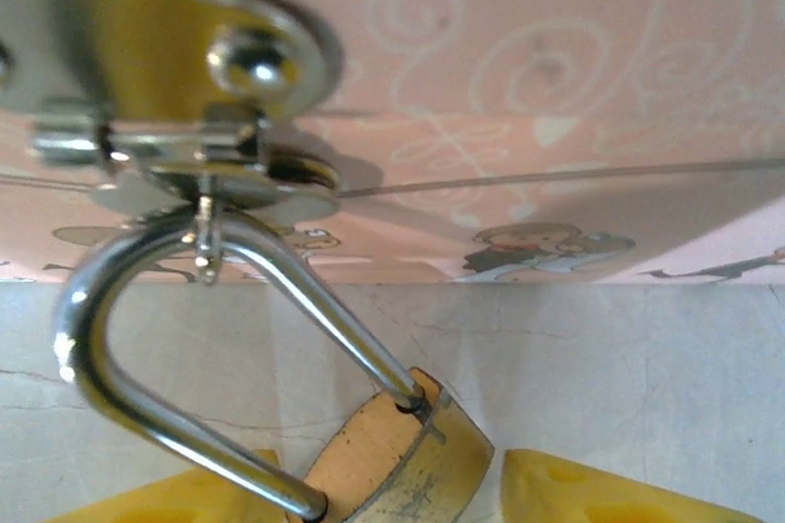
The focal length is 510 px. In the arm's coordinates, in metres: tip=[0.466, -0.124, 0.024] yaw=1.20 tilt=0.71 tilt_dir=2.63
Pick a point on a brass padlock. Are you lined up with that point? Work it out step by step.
Brass padlock: at (389, 480)
Going straight down, the gripper lands at: (388, 478)
Error right in the image ≈ -0.003 m
Error up in the image ≈ 0.001 m
Image right, in the arm's axes = (cos(yaw), sin(yaw)) = (cos(1.20), sin(1.20)) = (0.362, 0.932)
Image up, in the arm's axes = (-sin(yaw), cos(yaw)) = (-0.932, 0.362)
Move = error right · image right + error up · image up = -0.003 · (0.362, 0.932) + 0.001 · (-0.932, 0.362) = (-0.002, -0.002) m
New position = tip + move = (0.466, -0.124) + (-0.002, -0.002) = (0.464, -0.126) m
Length of the move = √((-0.002)² + (-0.002)²) = 0.003 m
Lined up (within 0.02 m)? 0.003 < 0.02, so yes
